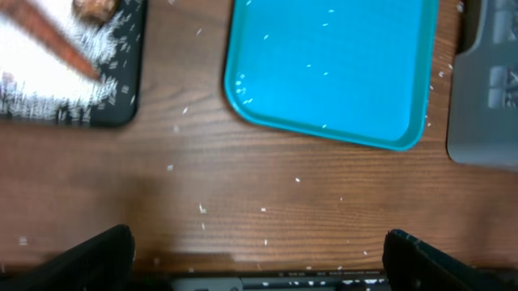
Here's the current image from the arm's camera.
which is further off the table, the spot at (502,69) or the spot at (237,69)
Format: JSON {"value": "spot at (502,69)"}
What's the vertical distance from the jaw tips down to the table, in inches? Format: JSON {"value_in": 8.5}
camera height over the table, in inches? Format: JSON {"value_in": 12.1}
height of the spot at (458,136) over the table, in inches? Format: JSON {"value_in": 0.6}
